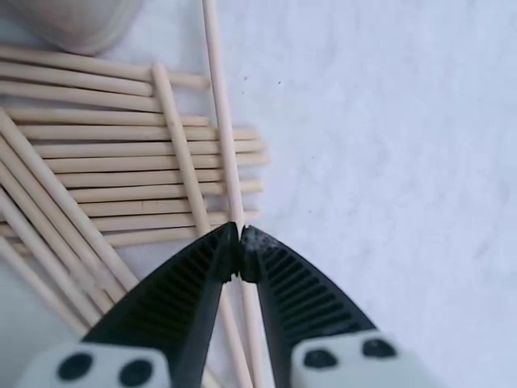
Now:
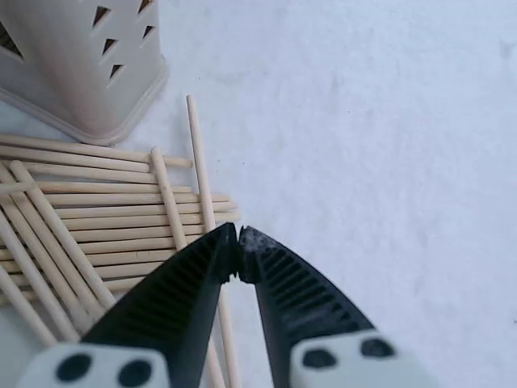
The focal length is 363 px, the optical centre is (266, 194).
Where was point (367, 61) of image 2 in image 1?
out of view
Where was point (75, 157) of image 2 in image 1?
[52, 73]
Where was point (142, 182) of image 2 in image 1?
[143, 109]
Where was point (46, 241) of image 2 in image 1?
[30, 188]
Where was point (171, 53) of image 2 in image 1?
out of view
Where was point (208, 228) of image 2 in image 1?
[227, 175]
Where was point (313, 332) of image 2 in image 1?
on the gripper
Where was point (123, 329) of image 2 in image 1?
on the gripper
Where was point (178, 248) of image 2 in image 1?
[190, 200]
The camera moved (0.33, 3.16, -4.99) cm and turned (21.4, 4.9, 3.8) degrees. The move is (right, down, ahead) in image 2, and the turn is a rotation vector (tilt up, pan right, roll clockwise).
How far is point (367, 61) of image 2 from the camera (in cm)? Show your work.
Match in image 1: out of view, so can't triangulate
Depth by eye ~ 27.4 cm
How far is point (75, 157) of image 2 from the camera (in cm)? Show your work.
Match in image 1: (52, 73)
Lens distortion: small
With the camera's turn undone = (52, 73) rotated by (-21.4, -4.9, -3.8) degrees = (16, 226)
Disparity in y = 226 - 157 = 69 px
Pixels from centre = 226 - 194 = 32 px
Depth = (focal length * move down - pixels from centre * move ahead) / disparity = (363 * 3.16 - 32 * (-4.99)) / 69 = (1147.08 - (-159.68)) / 69 = 1306.76 / 69 = 18.9 cm
